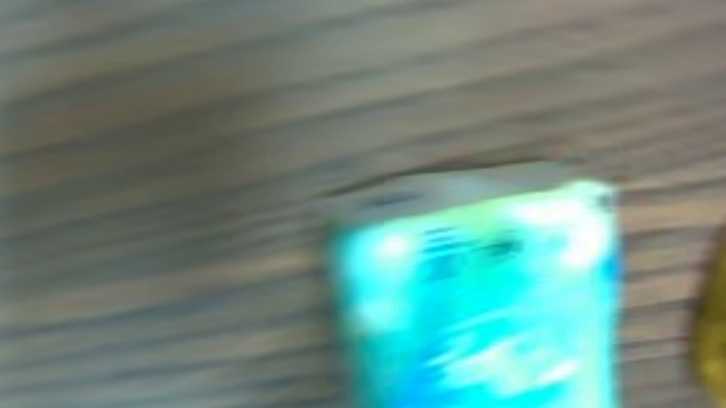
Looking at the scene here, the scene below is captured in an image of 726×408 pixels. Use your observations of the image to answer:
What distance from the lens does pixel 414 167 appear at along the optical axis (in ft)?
0.547

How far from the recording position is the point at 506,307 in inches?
5.83

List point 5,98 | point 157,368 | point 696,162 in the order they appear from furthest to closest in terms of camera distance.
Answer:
point 696,162 > point 157,368 > point 5,98

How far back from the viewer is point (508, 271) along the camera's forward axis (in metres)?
0.146

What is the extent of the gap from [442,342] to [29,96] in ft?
0.301

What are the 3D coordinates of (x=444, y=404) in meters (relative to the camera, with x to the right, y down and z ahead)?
(0.015, 0.039, 0.151)

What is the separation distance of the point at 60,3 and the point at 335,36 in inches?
2.11

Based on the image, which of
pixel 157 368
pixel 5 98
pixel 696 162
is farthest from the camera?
pixel 696 162

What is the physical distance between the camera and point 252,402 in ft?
0.554

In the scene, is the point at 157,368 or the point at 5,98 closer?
the point at 5,98

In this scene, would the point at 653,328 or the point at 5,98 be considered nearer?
the point at 5,98

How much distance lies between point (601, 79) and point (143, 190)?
9.8 cm

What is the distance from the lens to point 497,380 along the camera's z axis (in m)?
0.152

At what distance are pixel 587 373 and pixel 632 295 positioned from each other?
0.131ft

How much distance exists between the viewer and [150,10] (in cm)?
14.5

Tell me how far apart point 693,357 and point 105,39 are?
0.152 m

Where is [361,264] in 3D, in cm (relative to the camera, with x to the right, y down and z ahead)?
(-0.1, 1.1, 14.2)

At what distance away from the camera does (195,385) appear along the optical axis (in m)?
0.164

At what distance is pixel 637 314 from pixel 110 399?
0.122 metres

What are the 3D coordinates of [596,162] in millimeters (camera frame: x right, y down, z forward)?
(49, -8, 178)

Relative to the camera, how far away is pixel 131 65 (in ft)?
0.479

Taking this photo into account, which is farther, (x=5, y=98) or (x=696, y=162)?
(x=696, y=162)

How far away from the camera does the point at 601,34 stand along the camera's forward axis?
0.171m
